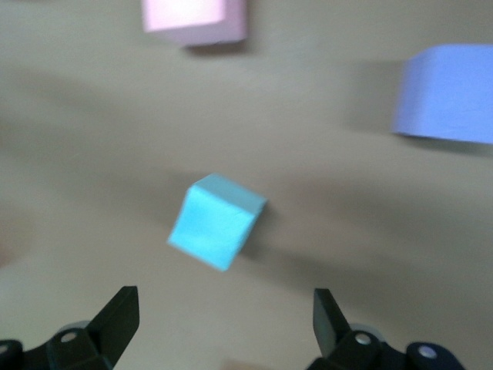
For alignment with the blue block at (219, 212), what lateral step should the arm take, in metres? left 0.013 metres
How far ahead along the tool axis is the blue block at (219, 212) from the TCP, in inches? 3.9 inches
